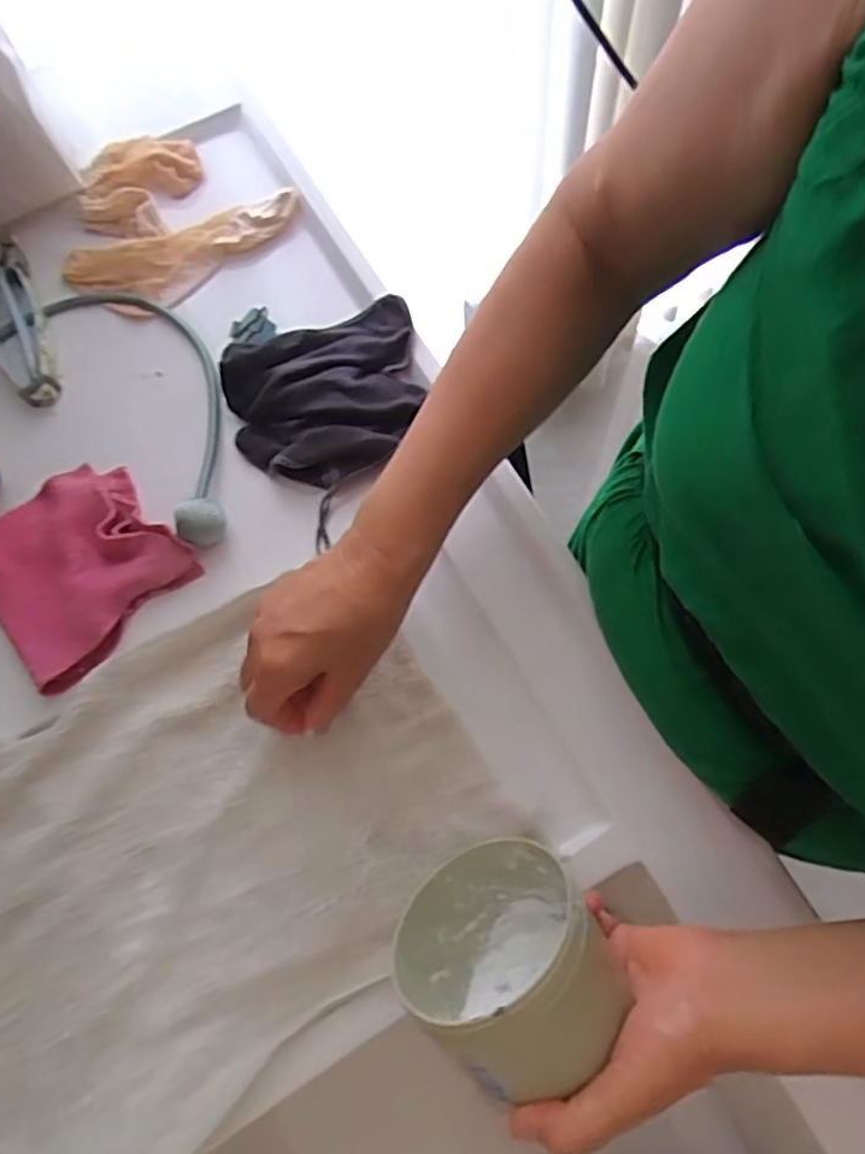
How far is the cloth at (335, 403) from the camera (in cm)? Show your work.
Opposite edges: (237, 449), (426, 390)
Physical size ≈ 14.4 cm
Apparent size = sqrt((426 - 237)^2 + (449 - 390)^2) = 198 px
Focal length ≈ 680 px
Distance = focal length * physical size / apparent size = 680 * 14.4 / 198 = 49.5 cm
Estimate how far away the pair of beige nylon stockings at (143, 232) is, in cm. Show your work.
Opposite edges: (79, 209), (298, 209)
Physical size ≈ 17.5 cm
Apparent size = 298 - 79 = 219 px
Distance = focal length * physical size / apparent size = 680 * 17.5 / 219 = 54.3 cm
